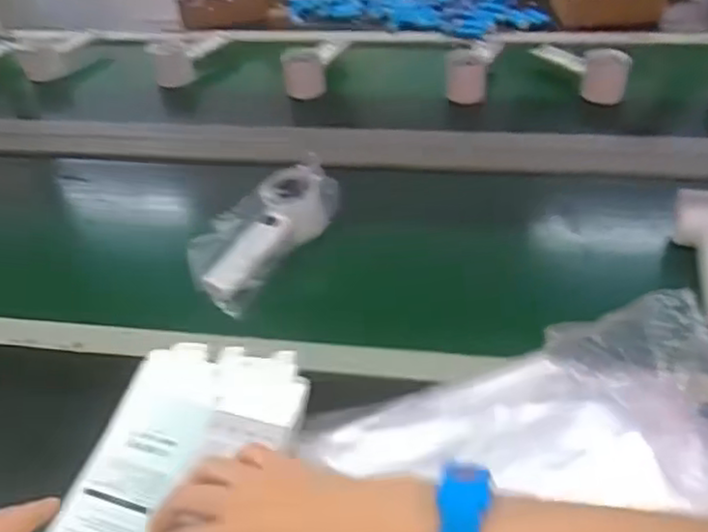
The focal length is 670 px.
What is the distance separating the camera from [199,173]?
1.00 m

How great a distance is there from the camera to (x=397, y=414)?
1.730 feet

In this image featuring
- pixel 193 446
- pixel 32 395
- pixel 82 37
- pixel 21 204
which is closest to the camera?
pixel 193 446

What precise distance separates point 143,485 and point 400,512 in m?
0.20

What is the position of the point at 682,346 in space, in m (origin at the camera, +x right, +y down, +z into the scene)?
(0.268, 0.066, 0.534)

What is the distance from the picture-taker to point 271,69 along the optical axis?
3.541 feet

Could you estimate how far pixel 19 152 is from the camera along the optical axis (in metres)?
0.92

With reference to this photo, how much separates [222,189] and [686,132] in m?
0.69

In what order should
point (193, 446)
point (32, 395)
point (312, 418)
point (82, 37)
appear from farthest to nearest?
point (82, 37) → point (32, 395) → point (312, 418) → point (193, 446)

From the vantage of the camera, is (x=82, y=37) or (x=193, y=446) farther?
(x=82, y=37)

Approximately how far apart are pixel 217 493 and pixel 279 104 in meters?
0.80

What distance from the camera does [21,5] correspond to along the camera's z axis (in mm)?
1582

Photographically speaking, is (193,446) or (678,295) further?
(678,295)

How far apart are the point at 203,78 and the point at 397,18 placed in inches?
13.34

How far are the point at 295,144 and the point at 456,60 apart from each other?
0.891ft

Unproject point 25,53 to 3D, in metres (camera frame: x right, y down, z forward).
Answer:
(-0.517, -0.334, 1.084)

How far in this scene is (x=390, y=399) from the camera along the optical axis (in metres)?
0.54

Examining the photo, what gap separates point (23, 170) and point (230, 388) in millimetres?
577

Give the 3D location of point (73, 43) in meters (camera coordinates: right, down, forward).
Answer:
(-0.455, -0.362, 1.115)

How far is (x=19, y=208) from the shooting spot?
2.958 feet

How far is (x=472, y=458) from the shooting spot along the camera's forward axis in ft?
1.49

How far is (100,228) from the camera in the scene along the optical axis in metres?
0.94

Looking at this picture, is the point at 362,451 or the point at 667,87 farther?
the point at 667,87
